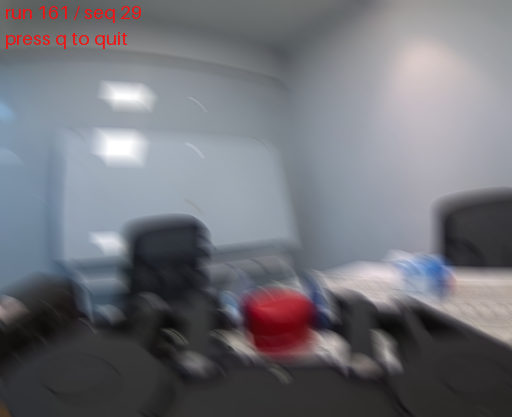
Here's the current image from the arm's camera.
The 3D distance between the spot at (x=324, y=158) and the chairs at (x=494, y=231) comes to 172 centimeters.
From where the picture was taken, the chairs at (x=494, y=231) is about 74 centimeters away.
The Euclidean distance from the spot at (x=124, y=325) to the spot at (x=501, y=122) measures 185 centimeters.
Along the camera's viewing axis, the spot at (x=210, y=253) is 212 centimeters out.
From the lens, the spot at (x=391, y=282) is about 79 centimeters away.
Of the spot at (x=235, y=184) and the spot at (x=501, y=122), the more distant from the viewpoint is the spot at (x=235, y=184).
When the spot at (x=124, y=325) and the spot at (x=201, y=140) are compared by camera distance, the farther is the spot at (x=201, y=140).
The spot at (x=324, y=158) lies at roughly 237 centimeters from the camera.
